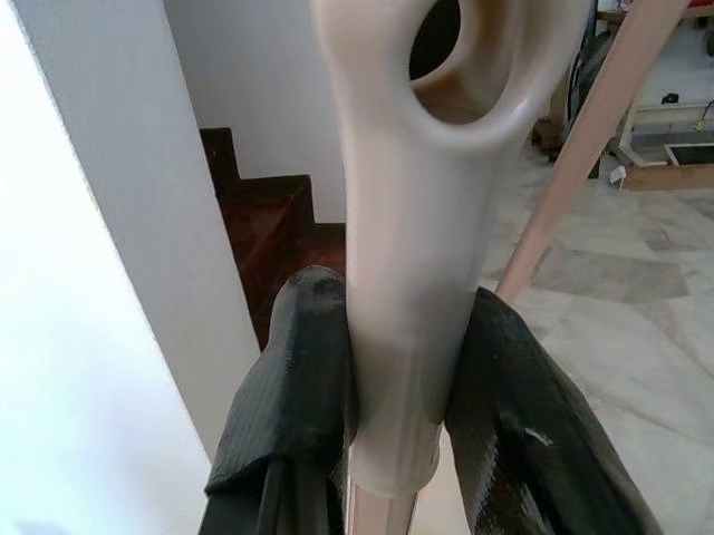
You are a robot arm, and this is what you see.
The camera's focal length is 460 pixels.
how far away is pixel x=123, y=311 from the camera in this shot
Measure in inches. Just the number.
13.2
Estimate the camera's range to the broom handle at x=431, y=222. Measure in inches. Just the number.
2.3
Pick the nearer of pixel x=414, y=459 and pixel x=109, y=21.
pixel x=414, y=459
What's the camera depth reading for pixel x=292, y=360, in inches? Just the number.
2.6
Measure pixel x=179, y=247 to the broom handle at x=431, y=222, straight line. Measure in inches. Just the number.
14.2
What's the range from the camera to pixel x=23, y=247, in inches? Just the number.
12.4
